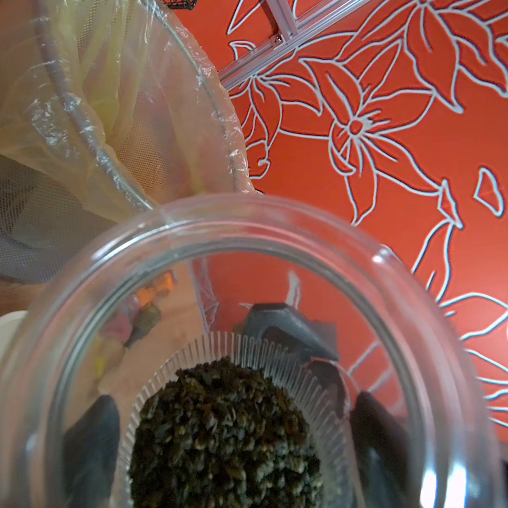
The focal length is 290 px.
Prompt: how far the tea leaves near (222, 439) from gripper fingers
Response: About 0.022 m.

